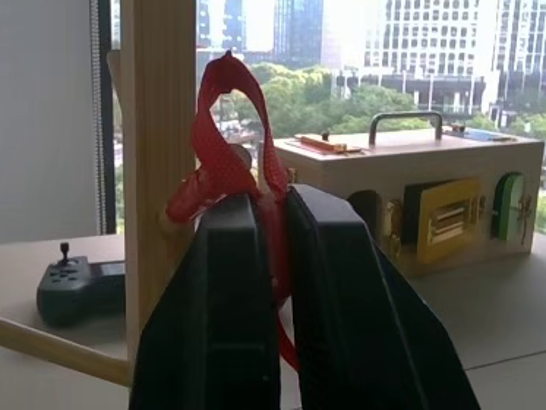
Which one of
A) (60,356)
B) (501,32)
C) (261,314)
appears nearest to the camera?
(261,314)

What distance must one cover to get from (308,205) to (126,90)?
106 millimetres

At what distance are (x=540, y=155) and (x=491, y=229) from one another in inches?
3.72

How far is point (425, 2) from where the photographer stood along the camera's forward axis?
1.142 m

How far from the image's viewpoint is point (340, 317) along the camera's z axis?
0.067 meters

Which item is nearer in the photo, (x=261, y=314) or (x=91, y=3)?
(x=261, y=314)

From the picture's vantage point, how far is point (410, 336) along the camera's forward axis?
6.8 cm

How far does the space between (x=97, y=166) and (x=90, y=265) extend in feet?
1.288

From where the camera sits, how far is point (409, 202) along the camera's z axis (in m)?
0.573

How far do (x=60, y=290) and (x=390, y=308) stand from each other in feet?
1.409

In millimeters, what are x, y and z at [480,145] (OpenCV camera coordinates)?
(208, -61, 602)

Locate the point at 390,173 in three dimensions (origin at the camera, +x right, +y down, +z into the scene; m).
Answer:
(0.108, -0.030, 0.553)

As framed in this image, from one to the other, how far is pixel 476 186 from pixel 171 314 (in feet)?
1.908

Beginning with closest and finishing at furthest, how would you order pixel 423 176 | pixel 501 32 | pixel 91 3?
pixel 423 176 < pixel 91 3 < pixel 501 32

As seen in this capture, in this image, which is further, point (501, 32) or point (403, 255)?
point (501, 32)

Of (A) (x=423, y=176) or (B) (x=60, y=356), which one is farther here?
(A) (x=423, y=176)

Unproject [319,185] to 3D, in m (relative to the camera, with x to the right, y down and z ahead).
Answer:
(0.041, -0.018, 0.529)

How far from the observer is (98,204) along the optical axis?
0.860 m

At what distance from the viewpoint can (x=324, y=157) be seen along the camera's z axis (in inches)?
20.99

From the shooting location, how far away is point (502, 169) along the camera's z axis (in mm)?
623

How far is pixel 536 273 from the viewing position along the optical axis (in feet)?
2.051

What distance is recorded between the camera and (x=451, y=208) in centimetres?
59.3

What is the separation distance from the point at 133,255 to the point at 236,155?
9.3 cm
